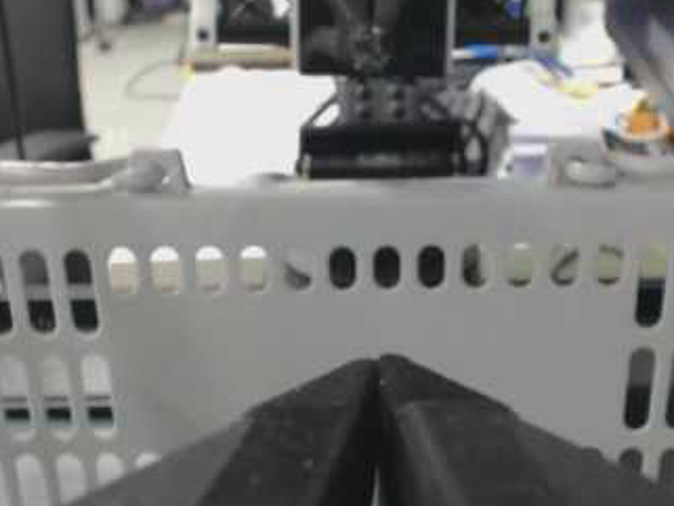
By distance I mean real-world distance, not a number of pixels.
How far do you reckon the spot at (1, 93) is from the spot at (106, 282)?
Roughly 114.3 centimetres
What's the camera's distance to the spot at (1, 93)?
Roughly 148.2 centimetres
Not the pixel distance, the real one: how far is the spot at (45, 381) from the spot at (36, 402)?
Roughly 1.4 centimetres
how far away is the spot at (45, 381) from the camera in this shot
Roughly 39.7 centimetres
is the spot at (36, 402) further away than 60 centimetres from cam
Yes or no?
No
Looking at this photo, what's the depth of the spot at (106, 282)?
Roughly 39.3 centimetres
How far away from the viewer does the spot at (66, 294) sit?
Roughly 39.4 centimetres
Give me the range from the camera to the spot at (248, 479).
Roughly 10.6 centimetres
